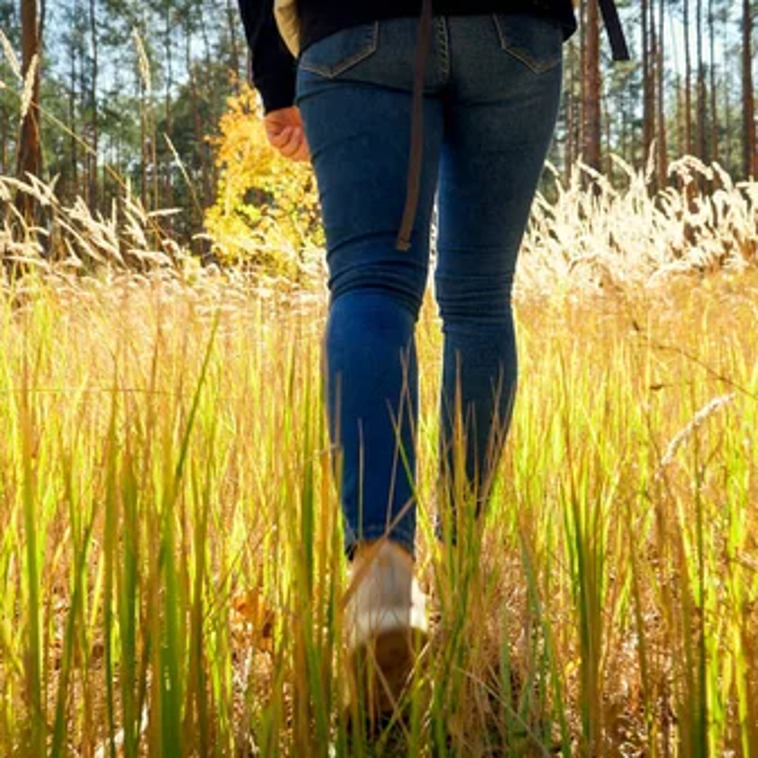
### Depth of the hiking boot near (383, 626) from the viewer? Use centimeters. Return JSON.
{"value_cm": 138.1}

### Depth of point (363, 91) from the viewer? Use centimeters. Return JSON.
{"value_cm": 161.2}

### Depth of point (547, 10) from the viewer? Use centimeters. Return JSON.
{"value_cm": 172.7}

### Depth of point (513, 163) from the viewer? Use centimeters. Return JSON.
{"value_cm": 177.9}

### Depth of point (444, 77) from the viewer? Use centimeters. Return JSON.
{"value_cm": 165.5}

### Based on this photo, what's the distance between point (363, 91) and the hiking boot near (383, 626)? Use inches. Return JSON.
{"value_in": 31.5}

